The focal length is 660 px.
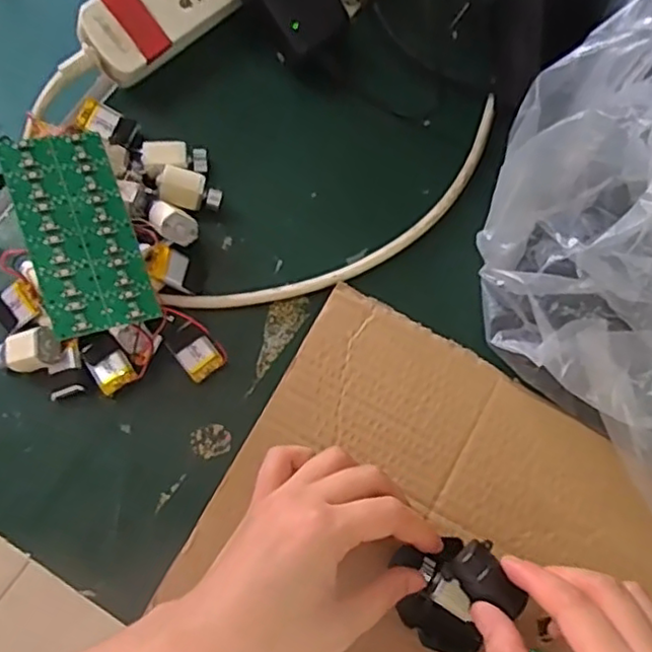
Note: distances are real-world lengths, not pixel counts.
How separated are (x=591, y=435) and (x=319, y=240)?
0.633ft

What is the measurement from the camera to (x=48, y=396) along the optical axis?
14.30 inches

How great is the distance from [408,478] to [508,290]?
0.114 m

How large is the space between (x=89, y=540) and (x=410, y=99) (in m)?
0.325

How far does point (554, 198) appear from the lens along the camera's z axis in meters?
0.357

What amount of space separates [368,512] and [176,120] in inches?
10.61

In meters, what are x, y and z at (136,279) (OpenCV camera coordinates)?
(-0.097, -0.022, 0.343)

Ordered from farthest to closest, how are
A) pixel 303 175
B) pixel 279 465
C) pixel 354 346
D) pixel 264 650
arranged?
pixel 303 175 → pixel 354 346 → pixel 279 465 → pixel 264 650

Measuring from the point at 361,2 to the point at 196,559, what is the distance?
0.361 meters

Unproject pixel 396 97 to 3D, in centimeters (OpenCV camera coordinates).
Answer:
(4.6, -14.2, 43.1)

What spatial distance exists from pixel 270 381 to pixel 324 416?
3.8cm

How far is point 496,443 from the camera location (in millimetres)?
358

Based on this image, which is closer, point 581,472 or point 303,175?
point 581,472

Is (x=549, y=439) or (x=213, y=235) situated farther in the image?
(x=213, y=235)

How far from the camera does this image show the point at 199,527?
1.122 ft

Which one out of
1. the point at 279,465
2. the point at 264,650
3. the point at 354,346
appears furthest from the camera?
the point at 354,346

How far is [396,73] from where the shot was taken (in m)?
0.436

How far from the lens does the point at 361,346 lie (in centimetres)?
37.2

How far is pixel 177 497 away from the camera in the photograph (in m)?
0.351

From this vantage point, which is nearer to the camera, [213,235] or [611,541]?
[611,541]

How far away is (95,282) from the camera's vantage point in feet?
1.100

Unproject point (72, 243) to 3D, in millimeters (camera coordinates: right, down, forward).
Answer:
(-127, -39, 339)

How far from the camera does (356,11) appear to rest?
17.55 inches
